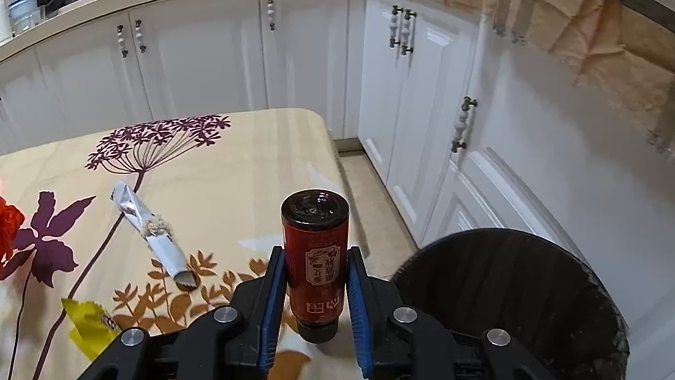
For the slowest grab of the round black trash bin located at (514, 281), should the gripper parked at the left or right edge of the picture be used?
Left.
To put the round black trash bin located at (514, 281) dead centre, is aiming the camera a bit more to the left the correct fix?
No.
